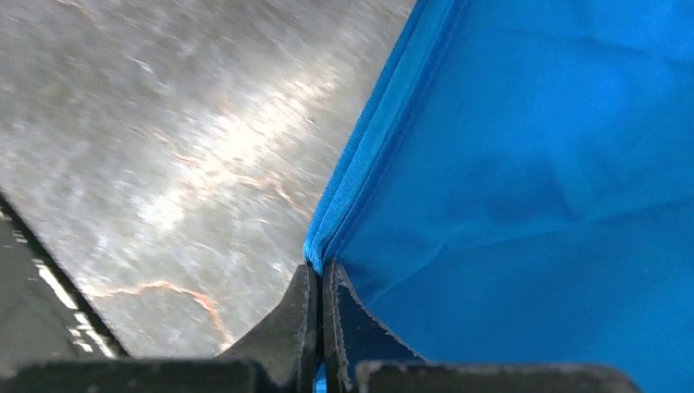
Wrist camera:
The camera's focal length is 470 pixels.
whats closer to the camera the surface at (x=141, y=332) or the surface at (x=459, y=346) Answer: The surface at (x=459, y=346).
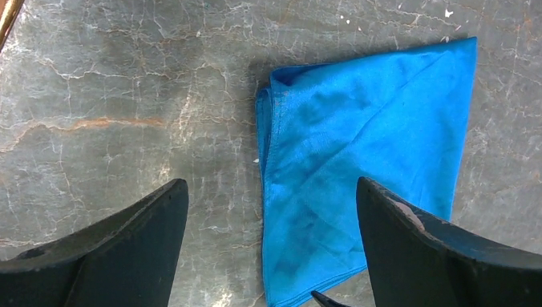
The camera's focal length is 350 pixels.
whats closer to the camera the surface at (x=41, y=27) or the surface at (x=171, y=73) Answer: The surface at (x=41, y=27).
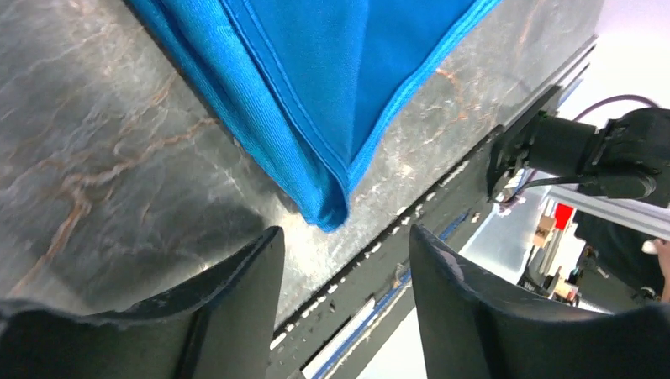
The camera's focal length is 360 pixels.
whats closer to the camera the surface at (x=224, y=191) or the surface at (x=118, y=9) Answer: The surface at (x=118, y=9).
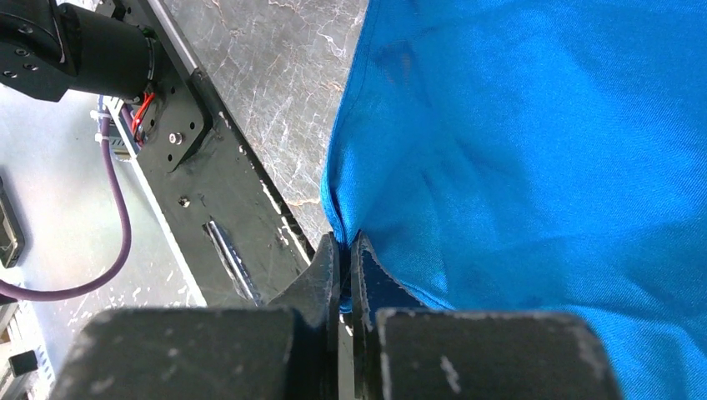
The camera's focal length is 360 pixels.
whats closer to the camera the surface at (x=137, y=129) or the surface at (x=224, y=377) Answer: The surface at (x=224, y=377).
